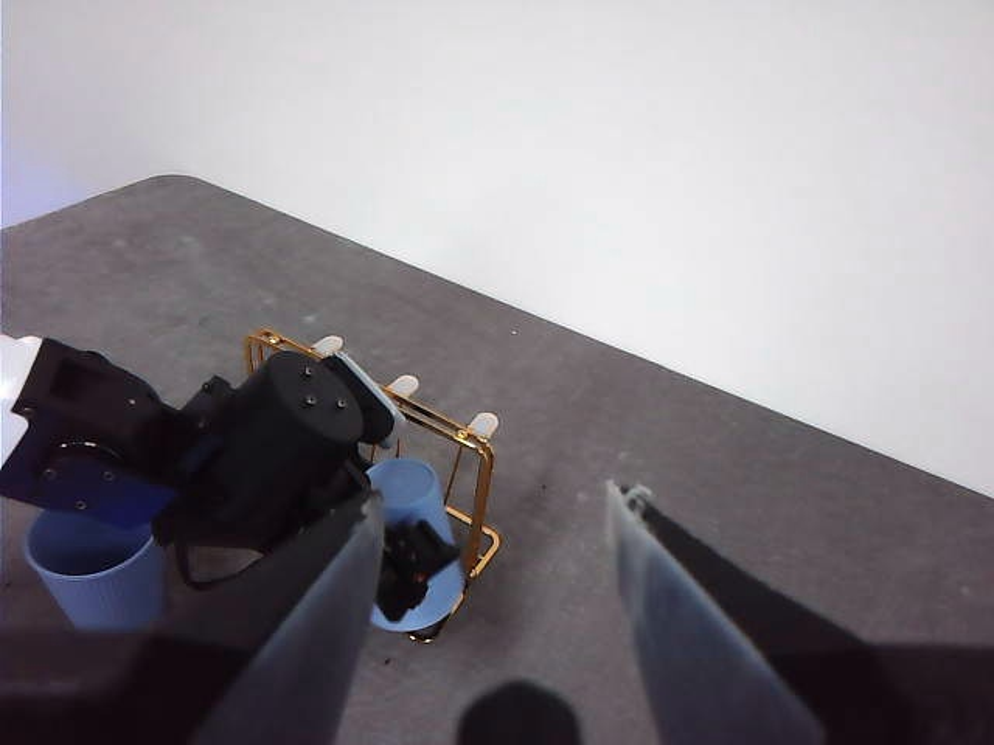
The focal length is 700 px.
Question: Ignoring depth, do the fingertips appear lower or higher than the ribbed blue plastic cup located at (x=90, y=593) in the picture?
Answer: Higher.

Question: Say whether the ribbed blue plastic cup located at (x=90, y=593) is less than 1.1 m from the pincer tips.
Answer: Yes.

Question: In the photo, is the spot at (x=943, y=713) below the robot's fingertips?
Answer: Yes.

